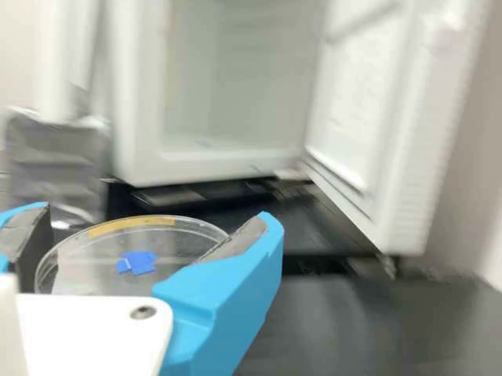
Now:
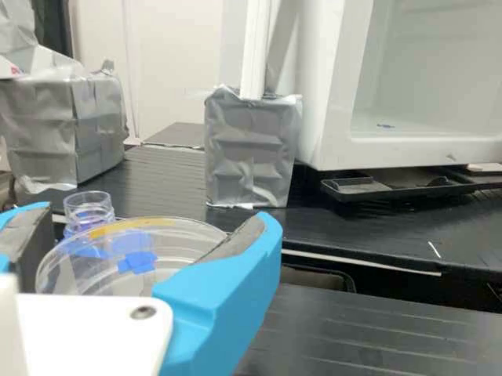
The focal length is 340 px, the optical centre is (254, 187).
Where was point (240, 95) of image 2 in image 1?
[41, 119]
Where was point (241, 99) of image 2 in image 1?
[42, 123]
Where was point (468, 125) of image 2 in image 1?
[272, 142]
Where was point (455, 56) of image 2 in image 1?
[259, 86]
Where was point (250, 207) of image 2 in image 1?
[64, 226]
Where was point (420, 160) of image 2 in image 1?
[229, 172]
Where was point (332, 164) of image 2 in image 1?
[147, 179]
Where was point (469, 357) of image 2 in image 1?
hidden
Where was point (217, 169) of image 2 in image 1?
[19, 191]
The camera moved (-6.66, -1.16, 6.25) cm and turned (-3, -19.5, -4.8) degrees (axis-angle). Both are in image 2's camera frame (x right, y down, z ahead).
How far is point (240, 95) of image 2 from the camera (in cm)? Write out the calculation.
Match in image 1: (41, 119)
Lens distortion: small
Without the rotation = (41, 119) rotated by (3, 19.5, 4.8) degrees = (183, 99)
Disparity in x = 183 - 240 = -57 px
Pixels from centre = 183 - 254 = -71 px
Depth = (focal length * move right - pixels from centre * move ahead) / disparity = (340 * (-6.66) - (-71) * 6.25) / (-57) = (-2264.4 - (-443.75)) / (-57) = -1820.65 / (-57) = 31.9 cm
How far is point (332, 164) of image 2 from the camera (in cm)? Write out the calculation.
Match in image 1: (147, 179)
Lens distortion: small
Without the rotation = (147, 179) rotated by (3, 19.5, 4.8) degrees = (268, 158)
Disparity in x = 268 - 332 = -64 px
Pixels from centre = 268 - 254 = 14 px
Depth = (focal length * move right - pixels from centre * move ahead) / disparity = (340 * (-6.66) - 14 * 6.25) / (-64) = (-2264.4 - 87.5) / (-64) = -2351.9 / (-64) = 36.7 cm
